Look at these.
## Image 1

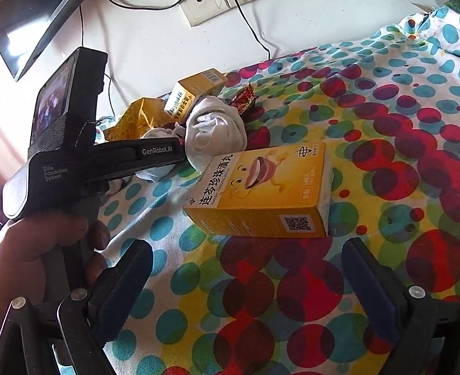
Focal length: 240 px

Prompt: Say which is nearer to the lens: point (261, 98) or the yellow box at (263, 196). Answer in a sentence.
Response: That would be the yellow box at (263, 196).

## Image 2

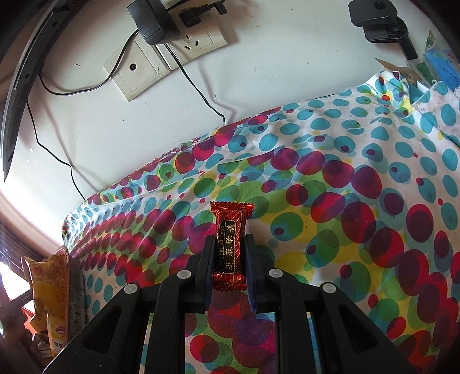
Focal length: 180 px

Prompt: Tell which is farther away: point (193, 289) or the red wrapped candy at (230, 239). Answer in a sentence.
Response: The red wrapped candy at (230, 239) is further.

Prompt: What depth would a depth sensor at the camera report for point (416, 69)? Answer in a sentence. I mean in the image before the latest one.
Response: It's roughly 18.9 cm from the lens.

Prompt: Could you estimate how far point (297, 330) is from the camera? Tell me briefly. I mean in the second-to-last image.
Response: Looks like 9.9 cm.

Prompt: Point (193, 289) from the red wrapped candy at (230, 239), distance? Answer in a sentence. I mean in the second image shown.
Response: I get 4.8 cm.

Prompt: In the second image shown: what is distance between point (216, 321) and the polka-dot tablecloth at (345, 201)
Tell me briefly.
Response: Straight line: 12.4 cm.

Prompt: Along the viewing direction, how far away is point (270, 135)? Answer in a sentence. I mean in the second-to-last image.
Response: It's about 21.6 cm away.

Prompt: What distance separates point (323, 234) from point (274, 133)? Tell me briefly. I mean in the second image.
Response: Close to 13.4 cm.

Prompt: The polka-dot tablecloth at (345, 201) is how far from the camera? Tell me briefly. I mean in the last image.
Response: About 10.7 cm.

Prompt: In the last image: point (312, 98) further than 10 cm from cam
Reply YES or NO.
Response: YES

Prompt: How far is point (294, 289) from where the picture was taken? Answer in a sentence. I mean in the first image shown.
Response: That's 11.6 cm.

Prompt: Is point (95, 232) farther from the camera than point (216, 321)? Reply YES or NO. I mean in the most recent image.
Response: YES

